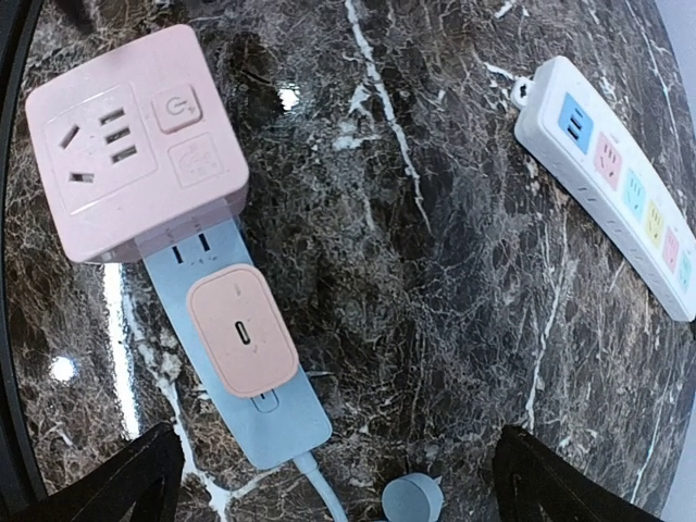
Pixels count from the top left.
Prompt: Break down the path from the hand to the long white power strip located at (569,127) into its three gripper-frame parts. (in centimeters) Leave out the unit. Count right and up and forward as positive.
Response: [15.4, 8.0, 16.3]

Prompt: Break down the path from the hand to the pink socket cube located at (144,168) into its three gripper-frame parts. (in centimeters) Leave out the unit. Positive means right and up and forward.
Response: [-5.4, 7.1, 3.1]

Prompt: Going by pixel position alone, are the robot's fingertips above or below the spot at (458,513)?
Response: above

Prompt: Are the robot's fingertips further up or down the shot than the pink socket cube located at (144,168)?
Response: down

